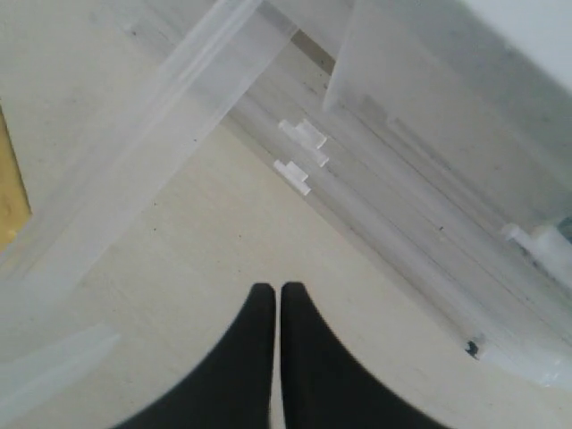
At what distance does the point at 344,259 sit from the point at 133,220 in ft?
0.490

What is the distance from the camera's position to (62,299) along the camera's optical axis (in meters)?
0.297

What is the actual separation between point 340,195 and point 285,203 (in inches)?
1.55

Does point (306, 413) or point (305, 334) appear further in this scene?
point (305, 334)

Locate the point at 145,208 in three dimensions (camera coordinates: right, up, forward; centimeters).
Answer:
(-9.8, -0.8, 31.0)

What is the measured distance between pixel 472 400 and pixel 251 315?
254 mm

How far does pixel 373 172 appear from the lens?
313 mm

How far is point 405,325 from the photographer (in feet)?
0.971

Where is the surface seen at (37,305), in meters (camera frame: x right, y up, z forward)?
(-0.165, -0.072, 0.297)

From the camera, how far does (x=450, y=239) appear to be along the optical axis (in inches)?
11.84

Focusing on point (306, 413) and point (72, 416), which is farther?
point (72, 416)

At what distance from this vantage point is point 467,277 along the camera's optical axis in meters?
0.296

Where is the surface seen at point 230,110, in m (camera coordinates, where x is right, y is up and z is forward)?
(-0.040, 0.063, 0.322)

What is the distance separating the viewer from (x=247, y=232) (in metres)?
0.307

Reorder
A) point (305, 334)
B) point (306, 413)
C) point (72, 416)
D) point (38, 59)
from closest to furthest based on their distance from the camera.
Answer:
point (306, 413) → point (305, 334) → point (72, 416) → point (38, 59)

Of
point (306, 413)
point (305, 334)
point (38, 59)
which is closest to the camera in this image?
point (306, 413)

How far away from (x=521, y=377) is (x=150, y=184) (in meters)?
0.282

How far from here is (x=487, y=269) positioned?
296 millimetres

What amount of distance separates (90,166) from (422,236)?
23.7 centimetres

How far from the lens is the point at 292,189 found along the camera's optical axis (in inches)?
12.33

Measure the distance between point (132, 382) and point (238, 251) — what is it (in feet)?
0.352

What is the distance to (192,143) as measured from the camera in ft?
1.047
